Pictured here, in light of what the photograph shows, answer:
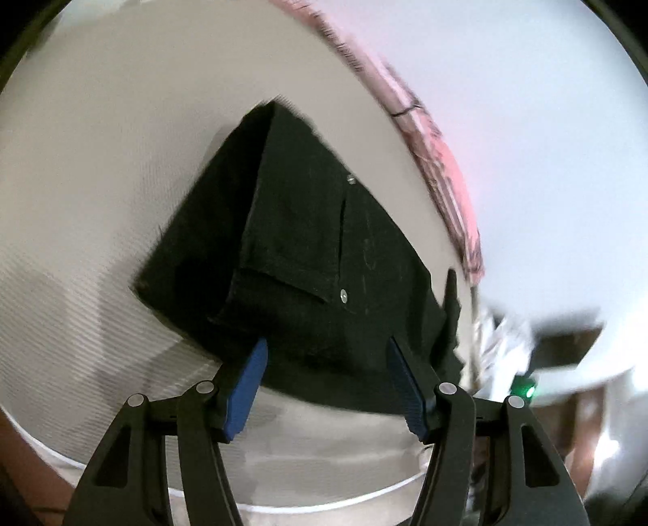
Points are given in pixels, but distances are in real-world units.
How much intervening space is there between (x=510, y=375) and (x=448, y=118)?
4.895 feet

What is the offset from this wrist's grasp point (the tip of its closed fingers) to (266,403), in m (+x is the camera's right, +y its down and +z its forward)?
(-0.045, 0.065, 0.040)

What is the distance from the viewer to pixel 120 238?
0.110m

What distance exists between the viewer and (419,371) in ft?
0.282

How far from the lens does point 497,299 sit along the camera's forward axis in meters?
1.141

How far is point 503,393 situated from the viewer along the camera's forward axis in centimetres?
109.0

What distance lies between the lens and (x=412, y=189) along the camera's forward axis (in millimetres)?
468

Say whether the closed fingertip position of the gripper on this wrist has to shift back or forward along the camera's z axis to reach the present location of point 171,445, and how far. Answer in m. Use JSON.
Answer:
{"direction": "back", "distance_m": 0.023}

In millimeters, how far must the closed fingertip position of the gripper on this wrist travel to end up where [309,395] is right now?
97

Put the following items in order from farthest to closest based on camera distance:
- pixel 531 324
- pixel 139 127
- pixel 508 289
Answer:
pixel 531 324 → pixel 508 289 → pixel 139 127

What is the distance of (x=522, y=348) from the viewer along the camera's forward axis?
1236 mm

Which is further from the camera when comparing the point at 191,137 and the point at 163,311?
the point at 191,137

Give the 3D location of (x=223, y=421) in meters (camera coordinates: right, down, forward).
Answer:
(-0.030, 0.044, 0.061)

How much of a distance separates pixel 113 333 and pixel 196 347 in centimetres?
5.6

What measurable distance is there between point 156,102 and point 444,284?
630mm

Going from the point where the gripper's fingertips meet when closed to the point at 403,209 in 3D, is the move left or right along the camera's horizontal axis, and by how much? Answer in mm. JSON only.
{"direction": "right", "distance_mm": 135}

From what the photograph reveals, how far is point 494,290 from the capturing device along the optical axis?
109.1 cm

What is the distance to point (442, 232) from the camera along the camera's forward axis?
2.008ft

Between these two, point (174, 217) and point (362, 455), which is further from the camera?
point (362, 455)

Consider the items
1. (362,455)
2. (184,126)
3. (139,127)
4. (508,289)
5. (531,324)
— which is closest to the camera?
(139,127)

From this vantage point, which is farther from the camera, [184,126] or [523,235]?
[523,235]

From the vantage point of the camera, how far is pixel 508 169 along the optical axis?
57.1cm

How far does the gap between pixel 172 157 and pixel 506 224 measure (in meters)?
0.998

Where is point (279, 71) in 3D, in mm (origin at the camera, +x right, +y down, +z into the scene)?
(-54, -238, 222)

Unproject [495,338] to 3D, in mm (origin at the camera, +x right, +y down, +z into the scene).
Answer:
(923, 355, 1092)

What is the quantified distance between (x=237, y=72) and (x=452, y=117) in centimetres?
59.6

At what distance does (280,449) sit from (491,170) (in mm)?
845
